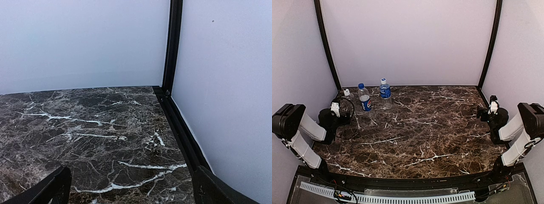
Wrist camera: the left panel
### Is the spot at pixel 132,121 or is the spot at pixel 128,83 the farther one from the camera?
spot at pixel 128,83

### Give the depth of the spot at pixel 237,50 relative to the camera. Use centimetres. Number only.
18.5

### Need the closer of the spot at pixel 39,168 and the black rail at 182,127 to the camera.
spot at pixel 39,168

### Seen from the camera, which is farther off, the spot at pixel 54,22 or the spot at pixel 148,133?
spot at pixel 54,22

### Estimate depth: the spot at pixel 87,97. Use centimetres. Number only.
40.3

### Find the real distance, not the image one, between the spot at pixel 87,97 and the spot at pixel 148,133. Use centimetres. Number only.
21.2

